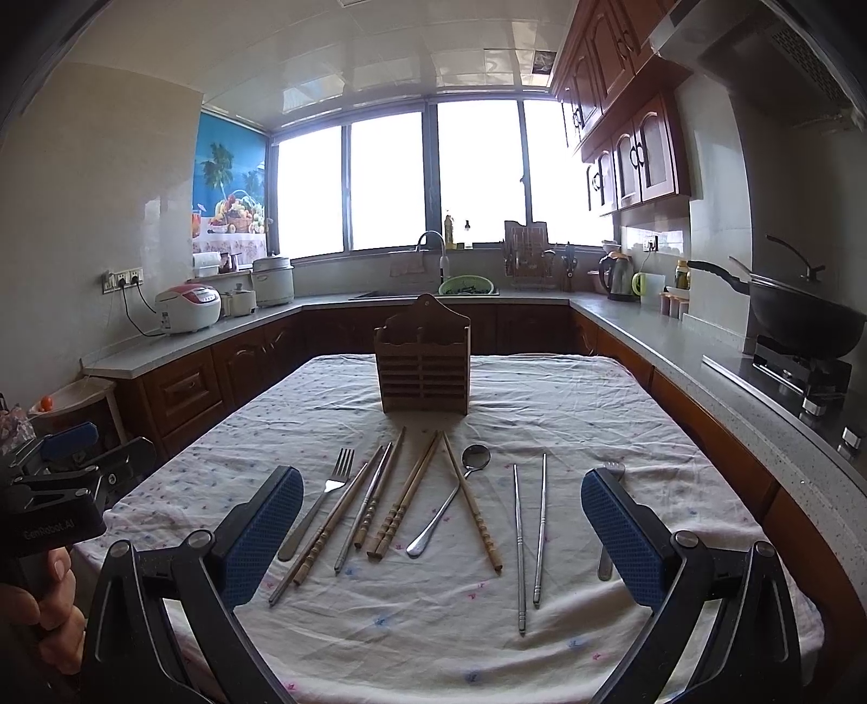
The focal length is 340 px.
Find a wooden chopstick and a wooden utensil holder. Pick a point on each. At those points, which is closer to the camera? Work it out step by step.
Wooden chopstick: at (492, 551), depth ≈ 26.2 cm
Wooden utensil holder: at (422, 345), depth ≈ 50.9 cm
Comparison: 26.2 < 50.9
Closer: wooden chopstick
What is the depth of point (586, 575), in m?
0.223
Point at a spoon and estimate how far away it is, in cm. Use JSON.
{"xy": [477, 455], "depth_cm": 40.1}
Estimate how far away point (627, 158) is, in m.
1.134
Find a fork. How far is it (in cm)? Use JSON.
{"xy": [338, 477], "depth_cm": 37.9}
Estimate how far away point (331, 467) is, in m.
0.399
